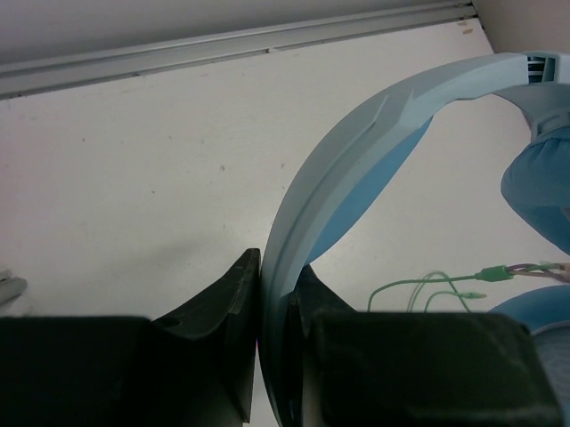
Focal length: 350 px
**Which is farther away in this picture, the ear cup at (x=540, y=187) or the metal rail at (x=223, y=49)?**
That's the metal rail.

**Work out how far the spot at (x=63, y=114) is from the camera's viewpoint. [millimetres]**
I'd say 444 millimetres.

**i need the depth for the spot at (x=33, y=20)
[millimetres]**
That's 416 millimetres.

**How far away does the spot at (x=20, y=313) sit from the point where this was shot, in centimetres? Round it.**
Around 33 centimetres.

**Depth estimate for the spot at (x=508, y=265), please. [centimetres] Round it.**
Somewhere near 61 centimetres.

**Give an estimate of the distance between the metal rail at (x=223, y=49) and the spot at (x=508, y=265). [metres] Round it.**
Somewhere around 0.61 metres.

